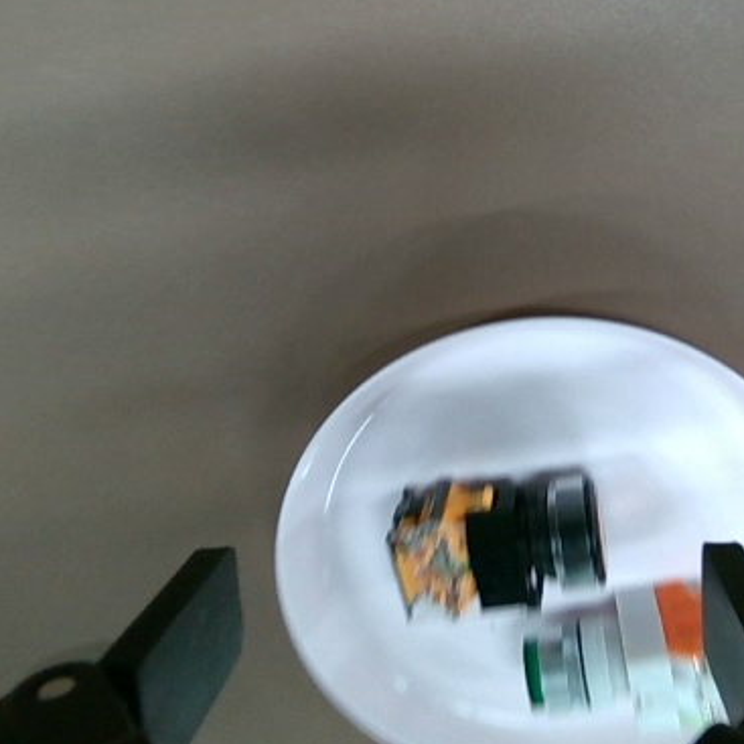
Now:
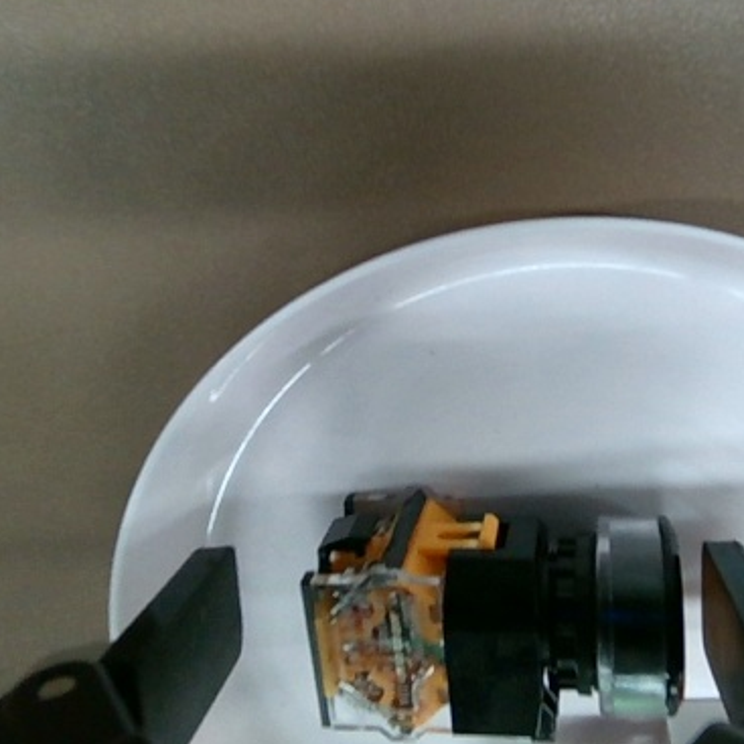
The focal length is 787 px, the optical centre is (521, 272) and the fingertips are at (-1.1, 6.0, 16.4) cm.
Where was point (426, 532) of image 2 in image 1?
[452, 503]
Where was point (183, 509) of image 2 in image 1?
[307, 510]
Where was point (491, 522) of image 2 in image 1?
[488, 491]
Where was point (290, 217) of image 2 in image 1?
[351, 331]
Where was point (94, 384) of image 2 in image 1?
[244, 446]
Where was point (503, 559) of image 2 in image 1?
[495, 512]
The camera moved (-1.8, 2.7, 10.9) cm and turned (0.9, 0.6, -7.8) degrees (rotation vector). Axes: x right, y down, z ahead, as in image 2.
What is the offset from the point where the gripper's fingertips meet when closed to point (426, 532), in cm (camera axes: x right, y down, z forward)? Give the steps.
Same point in image 1: (452, 503)
Lens distortion: small
With the camera's turn undone = (452, 503) rotated by (-0.9, -0.6, 7.8) degrees = (412, 505)
Disparity in y = 505 − 532 = -27 px
Pixels from centre = 505 − 272 = 233 px
Depth = (focal length × move down − pixels from centre × move ahead) ÷ disparity = (787 × 2.7 − 233 × 10.9) ÷ (-27) = (2124.9 − 2539.7) ÷ (-27) = -414.8 ÷ (-27) = 15.4 cm
Right of the camera = (x − centre x) × depth ÷ focal length = (426 − 521) × 15.4 ÷ 787 = -1.9 cm
Down from the camera = (y − centre y) × depth ÷ focal length = (532 − 272) × 15.4 ÷ 787 = 5.1 cm
Offset = (right, down, depth) − fingertips = (-1.9, 5.1, 15.4) − (-1.1, 6.0, 16.4) = (-0.8, -0.9, -1.0) cm
Between the fingers? yes
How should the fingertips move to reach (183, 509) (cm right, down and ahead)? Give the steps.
Same point in image 1: (307, 510)
Lens distortion: small
With the camera's turn undone = (307, 510) rotated by (-0.9, -0.6, 7.8) degrees = (266, 492)
Disparity in x = 266 − 183 = 83 px
Pixels from centre = 266 − 521 = -255 px
Depth = (focal length × move right − pixels from centre × move ahead) ÷ disparity = (787 × (-1.8) − (-255) × 10.9) ÷ 83 = (-1416.6 − (-2779.5)) ÷ 83 = 1362.9 ÷ 83 = 16.4 cm
Right of the camera = (x − centre x) × depth ÷ focal length = (183 − 521) × 16.4 ÷ 787 = -7.0 cm
Down from the camera = (y − centre y) × depth ÷ focal length = (509 − 272) × 16.4 ÷ 787 = 4.9 cm
Offset = (right, down, depth) − fingertips = (-7.0, 4.9, 16.4) − (-1.1, 6.0, 16.4) = (-5.9, -1.1, 0.0) cm
Between the fingers? no
